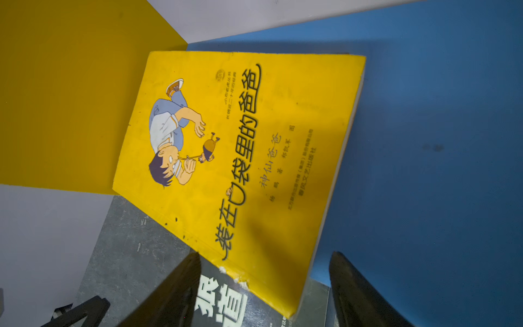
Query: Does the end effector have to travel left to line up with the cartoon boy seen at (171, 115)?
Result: Yes.
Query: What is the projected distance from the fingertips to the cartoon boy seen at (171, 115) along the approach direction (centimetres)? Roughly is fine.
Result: ~10 centimetres.
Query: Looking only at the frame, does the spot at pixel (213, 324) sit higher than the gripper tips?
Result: No.
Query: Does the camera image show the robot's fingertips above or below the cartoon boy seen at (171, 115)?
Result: Below.
